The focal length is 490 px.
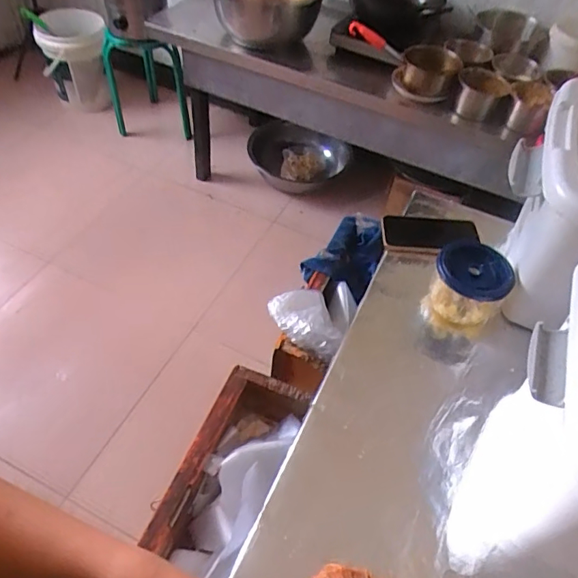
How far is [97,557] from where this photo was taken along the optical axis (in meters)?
0.327

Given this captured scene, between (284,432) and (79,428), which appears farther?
(79,428)

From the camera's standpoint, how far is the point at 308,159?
2.381 m

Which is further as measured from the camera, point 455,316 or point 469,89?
point 469,89

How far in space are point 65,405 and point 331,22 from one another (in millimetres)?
1729

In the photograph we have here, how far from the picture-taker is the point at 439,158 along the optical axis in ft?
5.853

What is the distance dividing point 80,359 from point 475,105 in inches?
63.11

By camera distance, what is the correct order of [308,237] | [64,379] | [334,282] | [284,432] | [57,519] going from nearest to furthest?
1. [57,519]
2. [284,432]
3. [334,282]
4. [64,379]
5. [308,237]

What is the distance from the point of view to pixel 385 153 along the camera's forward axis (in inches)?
73.04

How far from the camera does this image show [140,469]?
1556 mm

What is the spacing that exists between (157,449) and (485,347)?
120.9cm

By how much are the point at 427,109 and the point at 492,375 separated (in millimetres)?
1214

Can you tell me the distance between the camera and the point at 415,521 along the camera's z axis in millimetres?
542

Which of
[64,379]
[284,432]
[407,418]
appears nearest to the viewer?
[407,418]

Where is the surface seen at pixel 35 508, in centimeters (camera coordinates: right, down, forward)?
(-18.0, 15.6, 35.0)

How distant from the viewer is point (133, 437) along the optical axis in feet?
5.177

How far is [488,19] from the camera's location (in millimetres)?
1873

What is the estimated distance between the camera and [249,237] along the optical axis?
209.6 cm

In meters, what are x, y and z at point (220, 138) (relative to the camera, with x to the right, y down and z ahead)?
(-0.371, -0.809, 2.665)

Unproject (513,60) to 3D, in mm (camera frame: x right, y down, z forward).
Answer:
(789, -803, 1737)

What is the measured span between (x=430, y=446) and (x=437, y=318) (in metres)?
0.207

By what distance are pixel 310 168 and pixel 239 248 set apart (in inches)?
23.22

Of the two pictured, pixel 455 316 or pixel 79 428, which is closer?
pixel 455 316
